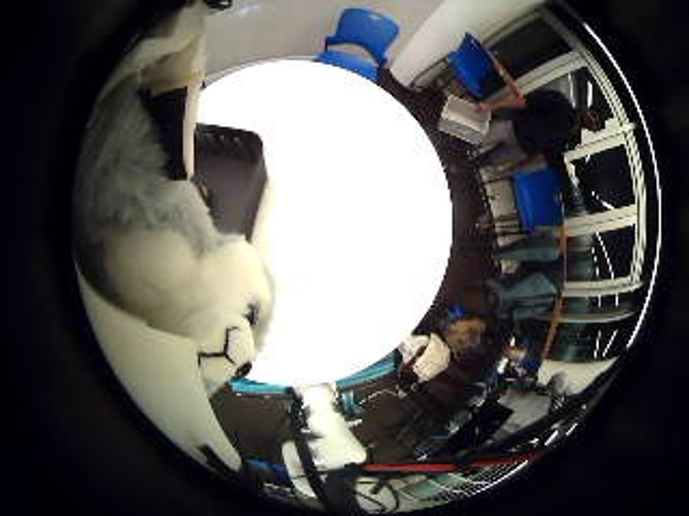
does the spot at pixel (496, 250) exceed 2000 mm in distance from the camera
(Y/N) N
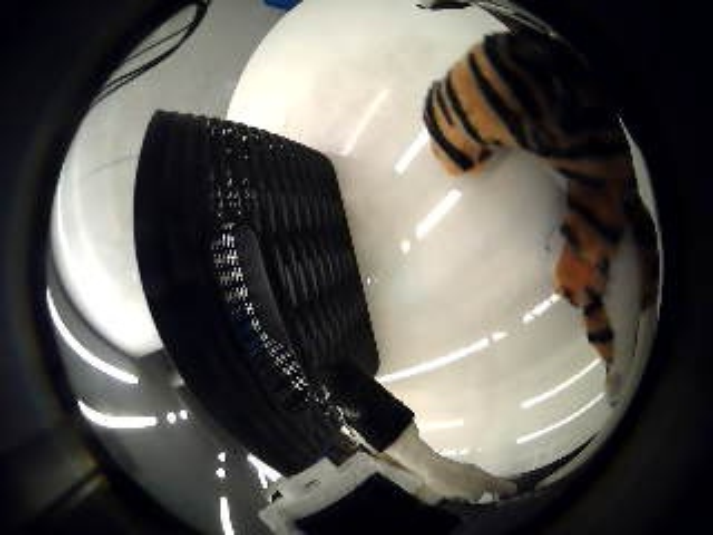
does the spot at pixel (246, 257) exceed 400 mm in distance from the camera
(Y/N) N
